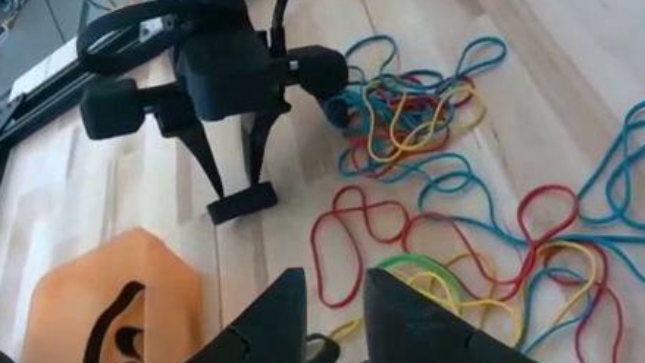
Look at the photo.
Of the two, the surface at 40,80 and the surface at 592,77, the one nearest the camera is the surface at 592,77.
Looking through the camera, the surface at 351,116 is about 39.0 cm away.
The camera is separated from the surface at 359,106 by 38.5 cm.
Comparing the surface at 584,299 with the surface at 81,279, the object at greater depth is the surface at 81,279.
